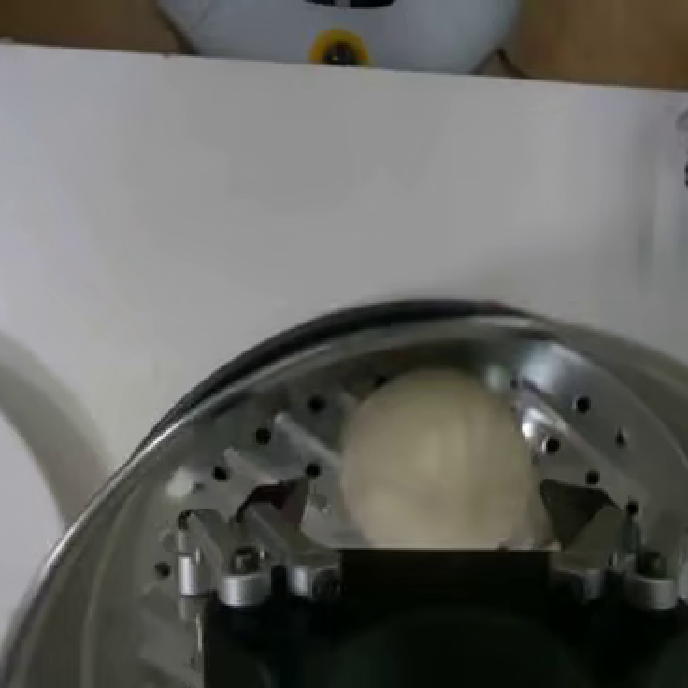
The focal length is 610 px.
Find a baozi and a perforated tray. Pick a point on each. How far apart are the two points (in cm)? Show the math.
Baozi: at (434, 449), depth ≈ 21.4 cm
Perforated tray: at (616, 440), depth ≈ 27.3 cm
Gap across the image ≈ 8.5 cm
Depth gap = 27.3 − 21.4 = 5.9 cm
Straight-line distance = √(gap across the image² + depth gap²) = √(8.5² + 5.9²) = 10.3 cm
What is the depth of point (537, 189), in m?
0.399
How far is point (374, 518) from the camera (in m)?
0.221
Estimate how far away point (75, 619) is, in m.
0.219
